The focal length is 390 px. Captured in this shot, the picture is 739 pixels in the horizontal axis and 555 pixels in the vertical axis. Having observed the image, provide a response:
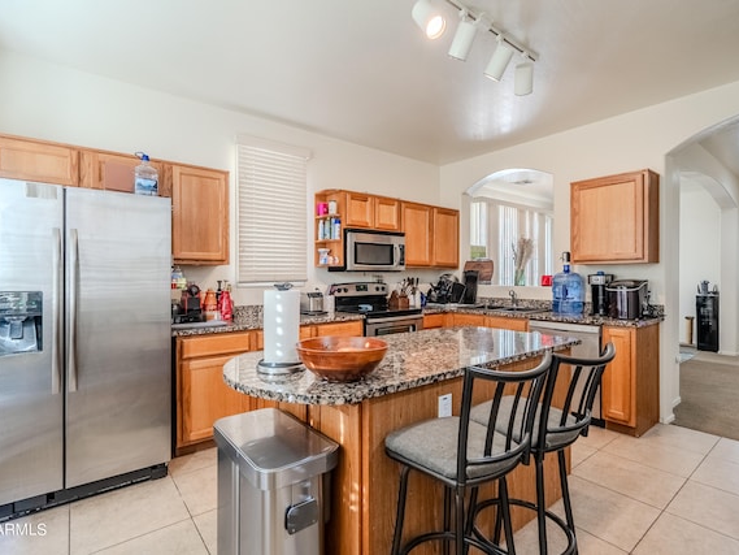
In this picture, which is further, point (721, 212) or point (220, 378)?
point (721, 212)

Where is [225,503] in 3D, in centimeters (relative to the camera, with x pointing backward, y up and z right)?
(-154, -89, -57)

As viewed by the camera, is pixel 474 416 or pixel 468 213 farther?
pixel 468 213

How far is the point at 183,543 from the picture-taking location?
1.91 metres

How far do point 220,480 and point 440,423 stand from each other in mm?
916

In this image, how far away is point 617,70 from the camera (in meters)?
2.86

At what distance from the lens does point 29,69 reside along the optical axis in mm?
2714

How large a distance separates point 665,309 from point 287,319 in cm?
350

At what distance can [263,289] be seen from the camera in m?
3.75

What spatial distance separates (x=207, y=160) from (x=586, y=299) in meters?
3.80

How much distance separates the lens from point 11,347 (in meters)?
2.12

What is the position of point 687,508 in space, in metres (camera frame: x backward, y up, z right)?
(-2.18, -1.29, 1.77)

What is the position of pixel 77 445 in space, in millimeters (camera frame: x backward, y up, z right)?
(-2269, -972, -1695)

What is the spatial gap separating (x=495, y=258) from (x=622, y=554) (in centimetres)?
557

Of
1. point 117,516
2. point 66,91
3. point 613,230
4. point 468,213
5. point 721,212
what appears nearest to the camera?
point 117,516

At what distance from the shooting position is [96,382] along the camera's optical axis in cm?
232

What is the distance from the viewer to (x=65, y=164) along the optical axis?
259 centimetres

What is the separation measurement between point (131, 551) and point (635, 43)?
159 inches

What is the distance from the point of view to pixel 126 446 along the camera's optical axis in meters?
2.42

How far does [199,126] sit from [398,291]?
105 inches

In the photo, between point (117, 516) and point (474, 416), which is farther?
point (117, 516)

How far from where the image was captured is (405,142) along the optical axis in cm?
446

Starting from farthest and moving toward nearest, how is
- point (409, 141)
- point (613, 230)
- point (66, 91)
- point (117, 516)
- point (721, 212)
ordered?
point (721, 212), point (409, 141), point (613, 230), point (66, 91), point (117, 516)
